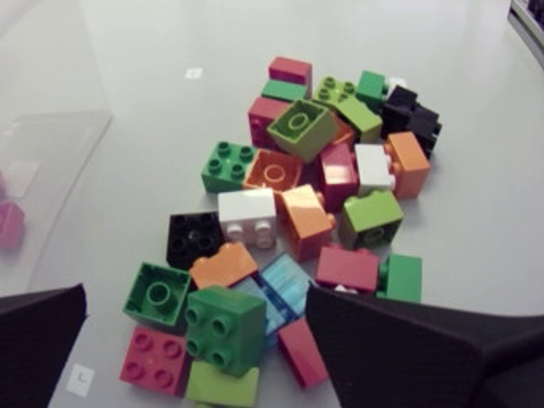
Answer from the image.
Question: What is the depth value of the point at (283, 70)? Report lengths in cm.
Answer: 27.2cm, roughly.

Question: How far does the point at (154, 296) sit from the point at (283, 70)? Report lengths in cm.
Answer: roughly 19.3cm

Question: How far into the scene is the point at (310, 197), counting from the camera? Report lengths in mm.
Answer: Estimated at 203mm.

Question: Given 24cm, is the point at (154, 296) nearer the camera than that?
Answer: yes

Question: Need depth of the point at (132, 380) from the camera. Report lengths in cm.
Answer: I'd say 15.8cm.

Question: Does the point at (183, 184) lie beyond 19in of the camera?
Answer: no

